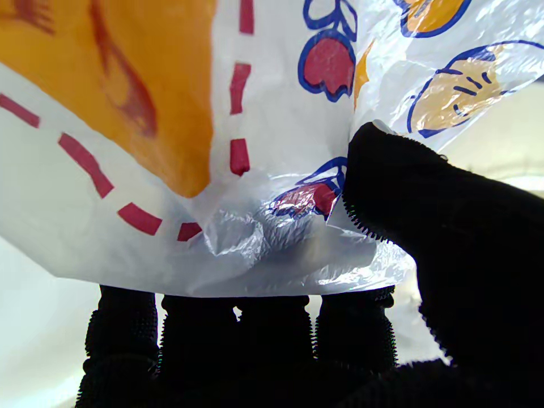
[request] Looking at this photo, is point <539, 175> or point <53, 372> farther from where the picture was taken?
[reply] Point <539, 175>.
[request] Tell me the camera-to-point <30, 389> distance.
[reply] Roughly 40.7 centimeters.
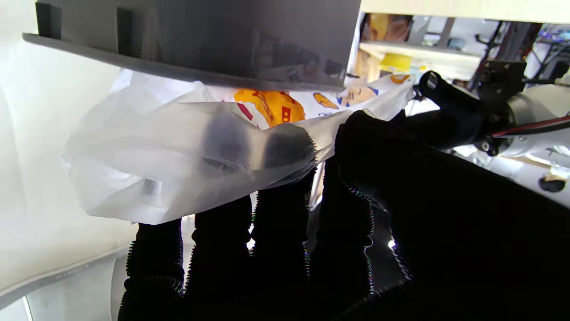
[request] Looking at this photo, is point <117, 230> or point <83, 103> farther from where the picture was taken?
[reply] Point <117, 230>.
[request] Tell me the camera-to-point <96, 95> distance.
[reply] Roughly 44.4 centimeters.
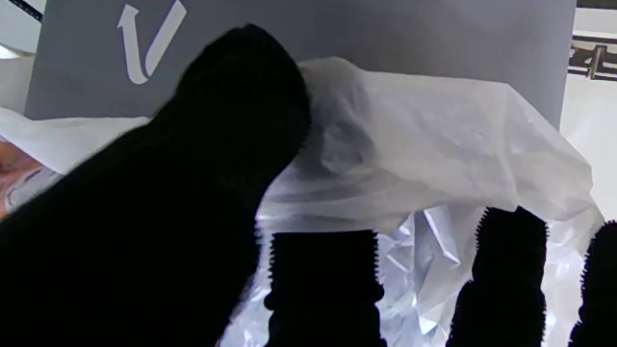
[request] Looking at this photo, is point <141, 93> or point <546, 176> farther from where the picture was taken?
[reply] Point <141, 93>.
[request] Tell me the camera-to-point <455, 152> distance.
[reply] Roughly 10.9 centimeters.
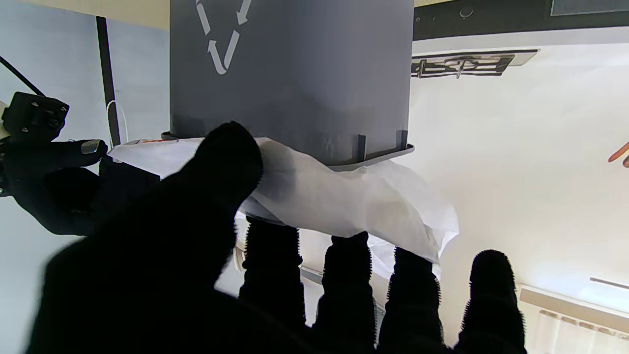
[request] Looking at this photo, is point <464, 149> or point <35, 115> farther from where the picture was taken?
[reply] Point <464, 149>.
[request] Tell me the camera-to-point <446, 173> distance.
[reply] Roughly 54.1 centimeters.
